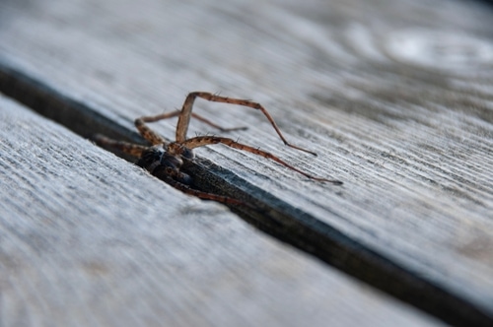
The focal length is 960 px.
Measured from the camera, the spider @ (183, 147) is 16.9 cm away.
